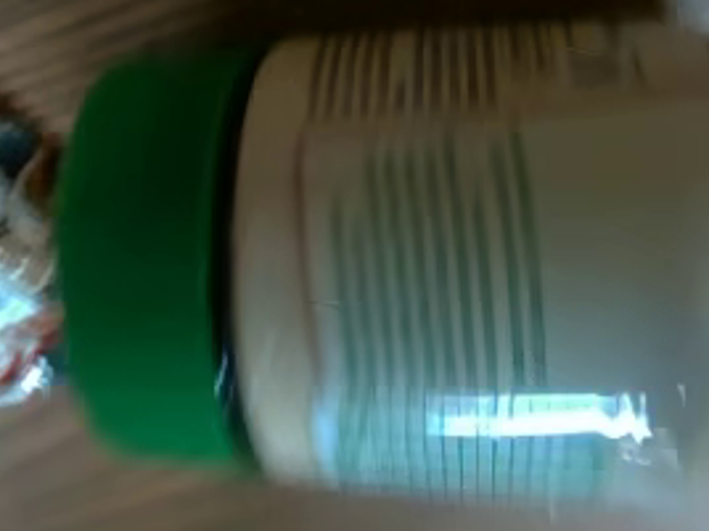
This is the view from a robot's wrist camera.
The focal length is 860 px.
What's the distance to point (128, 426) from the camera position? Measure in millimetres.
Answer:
116 mm
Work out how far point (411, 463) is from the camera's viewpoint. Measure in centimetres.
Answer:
11.1 cm
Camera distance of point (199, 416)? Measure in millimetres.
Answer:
111 mm
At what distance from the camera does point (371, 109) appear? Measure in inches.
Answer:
4.2 in
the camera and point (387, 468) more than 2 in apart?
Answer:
yes
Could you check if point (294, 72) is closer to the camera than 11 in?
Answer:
yes
